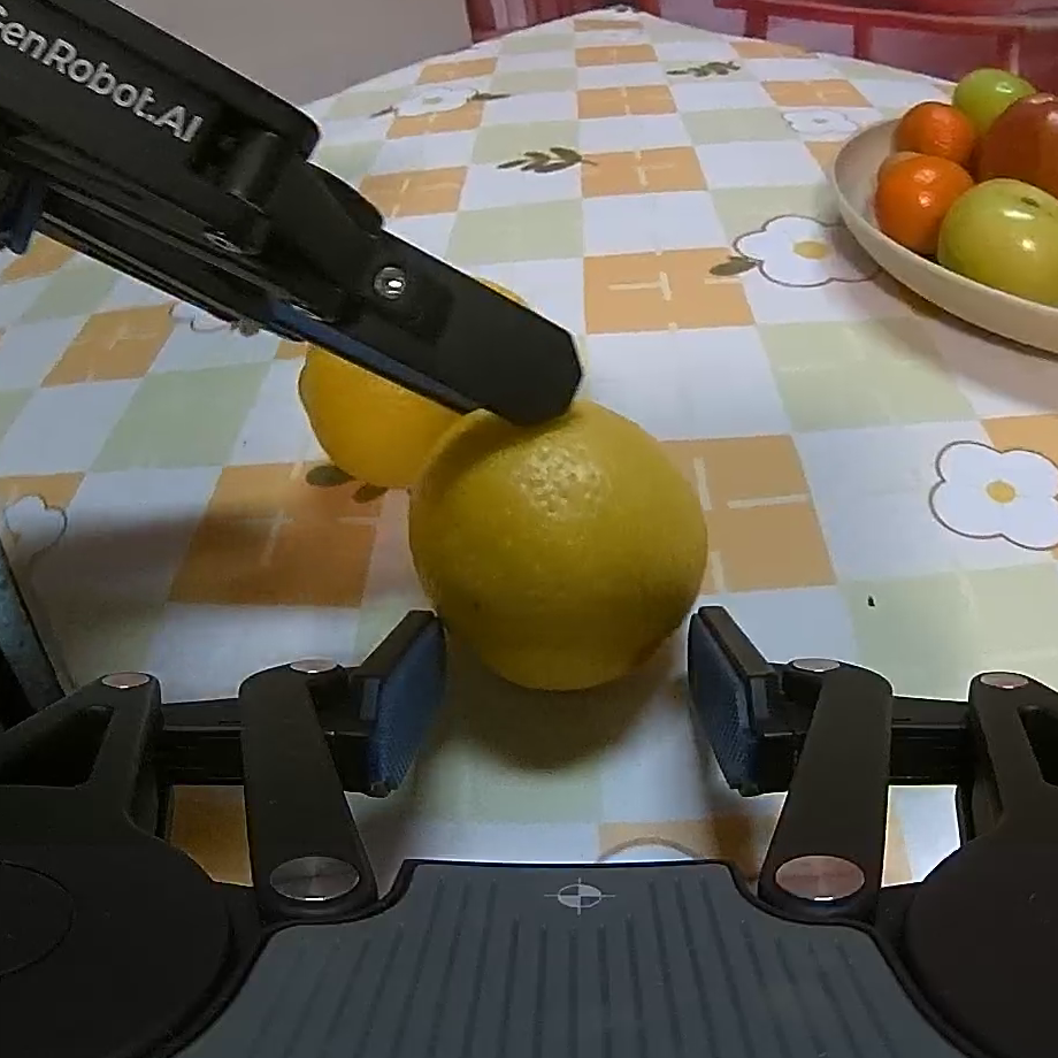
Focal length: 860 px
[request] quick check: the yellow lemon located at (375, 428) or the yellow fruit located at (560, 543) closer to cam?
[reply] the yellow fruit
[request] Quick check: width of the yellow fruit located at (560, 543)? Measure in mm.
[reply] 48 mm
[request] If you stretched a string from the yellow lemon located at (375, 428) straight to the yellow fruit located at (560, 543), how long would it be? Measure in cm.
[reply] 8.7 cm
